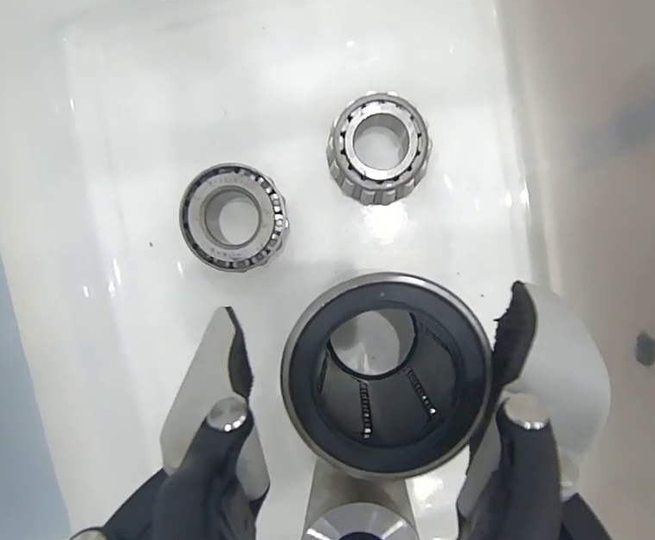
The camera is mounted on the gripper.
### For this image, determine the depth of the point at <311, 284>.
About 16.5 cm

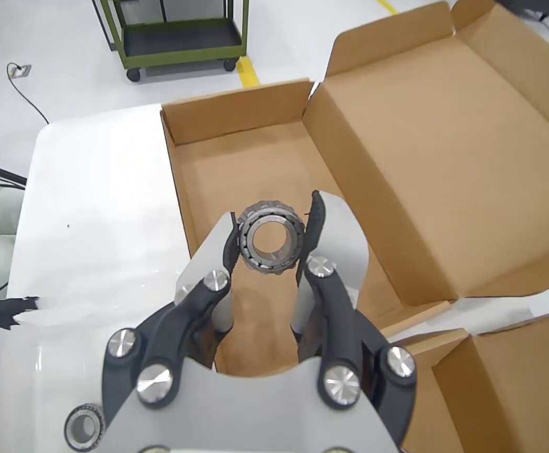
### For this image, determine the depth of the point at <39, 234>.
About 28.2 cm

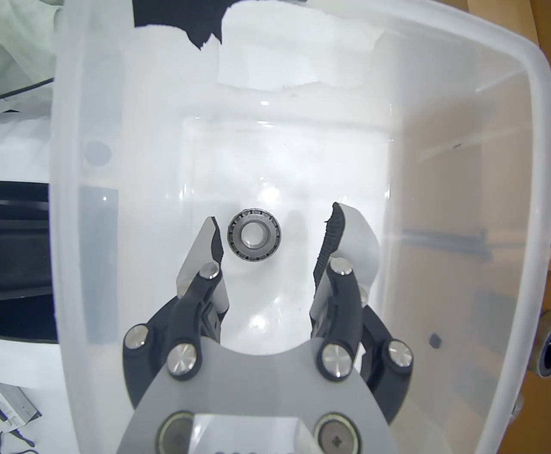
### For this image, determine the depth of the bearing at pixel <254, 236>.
About 15.4 cm

